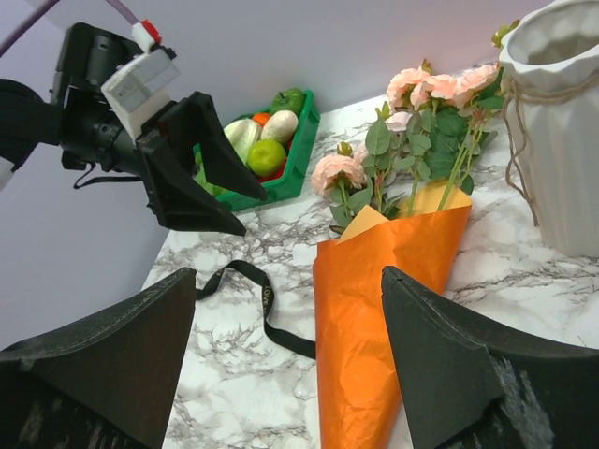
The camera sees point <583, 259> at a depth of 37 centimetres.
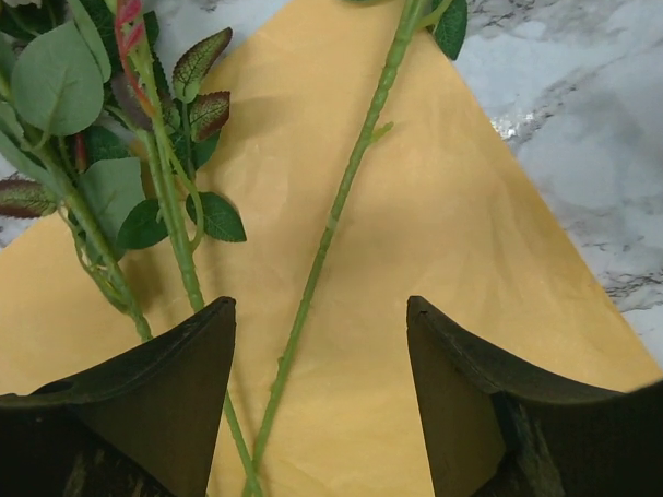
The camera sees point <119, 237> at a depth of 18 centimetres.
